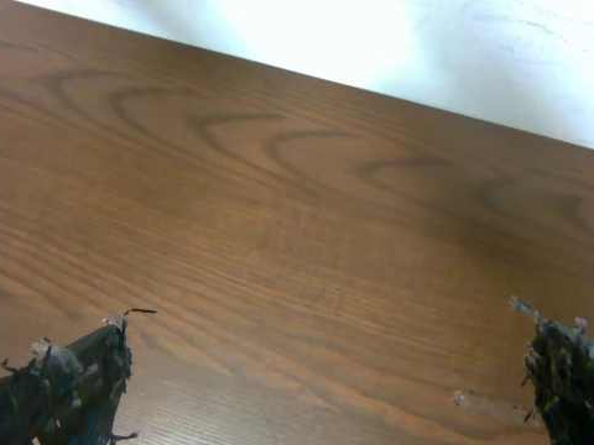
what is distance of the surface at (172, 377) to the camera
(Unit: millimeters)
About 393 mm.
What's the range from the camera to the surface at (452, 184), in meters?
The depth is 0.438 m.
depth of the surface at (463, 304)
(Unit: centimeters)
39.7 cm or so.
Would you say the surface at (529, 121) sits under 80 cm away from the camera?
Yes
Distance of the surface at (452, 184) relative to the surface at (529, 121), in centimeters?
roughly 11.5 cm
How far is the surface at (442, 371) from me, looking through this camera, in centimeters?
The surface at (442, 371) sits about 37.9 cm away.
